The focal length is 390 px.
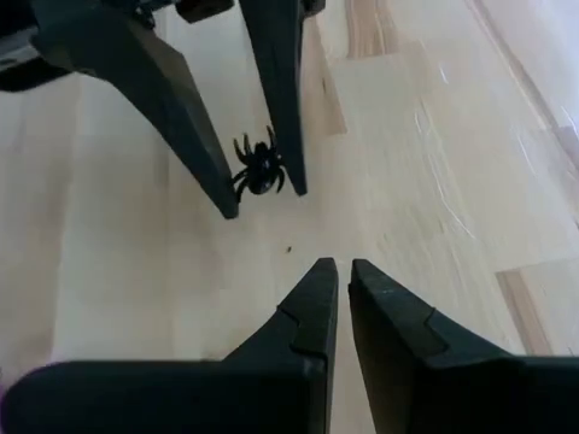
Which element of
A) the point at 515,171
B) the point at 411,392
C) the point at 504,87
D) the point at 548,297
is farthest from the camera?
the point at 504,87

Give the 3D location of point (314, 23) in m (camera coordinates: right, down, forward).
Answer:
(0.015, -0.112, 0.226)

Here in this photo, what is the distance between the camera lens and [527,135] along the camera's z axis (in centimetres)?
18.4

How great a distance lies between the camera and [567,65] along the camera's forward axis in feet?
0.662

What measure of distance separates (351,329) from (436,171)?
3.25 inches

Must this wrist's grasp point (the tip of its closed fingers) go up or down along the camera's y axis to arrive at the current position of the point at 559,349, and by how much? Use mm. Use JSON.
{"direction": "down", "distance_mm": 31}

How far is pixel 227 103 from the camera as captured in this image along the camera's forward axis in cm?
20.3

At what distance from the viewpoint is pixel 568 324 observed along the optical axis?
14.5 cm

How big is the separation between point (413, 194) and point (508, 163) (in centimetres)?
5.0

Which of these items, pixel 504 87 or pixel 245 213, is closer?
pixel 245 213

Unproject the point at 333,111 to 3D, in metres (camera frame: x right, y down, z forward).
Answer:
(0.022, -0.053, 0.197)

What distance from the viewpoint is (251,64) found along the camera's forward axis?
0.702 ft

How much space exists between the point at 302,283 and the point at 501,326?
0.102 metres

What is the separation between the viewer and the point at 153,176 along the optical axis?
0.185 meters

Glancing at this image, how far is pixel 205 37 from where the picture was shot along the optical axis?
0.225 m

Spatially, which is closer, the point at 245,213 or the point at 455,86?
the point at 245,213

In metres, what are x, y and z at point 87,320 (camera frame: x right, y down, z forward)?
(-0.079, 0.040, 0.158)

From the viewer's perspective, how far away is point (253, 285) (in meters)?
0.160

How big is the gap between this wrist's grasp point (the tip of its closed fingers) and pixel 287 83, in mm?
67

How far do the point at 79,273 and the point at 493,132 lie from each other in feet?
0.649

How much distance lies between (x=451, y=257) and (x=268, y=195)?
8.3 cm

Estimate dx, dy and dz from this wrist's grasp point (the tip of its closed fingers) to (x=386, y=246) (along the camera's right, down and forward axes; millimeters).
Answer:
(24, -6, 55)

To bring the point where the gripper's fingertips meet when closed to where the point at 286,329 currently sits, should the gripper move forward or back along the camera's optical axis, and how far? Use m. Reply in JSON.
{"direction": "back", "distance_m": 0.041}

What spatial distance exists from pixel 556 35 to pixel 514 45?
0.027m

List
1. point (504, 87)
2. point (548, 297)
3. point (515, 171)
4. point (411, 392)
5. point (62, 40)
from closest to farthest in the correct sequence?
point (411, 392), point (62, 40), point (548, 297), point (515, 171), point (504, 87)

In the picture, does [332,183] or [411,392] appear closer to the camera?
[411,392]

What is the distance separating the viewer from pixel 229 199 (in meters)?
0.141
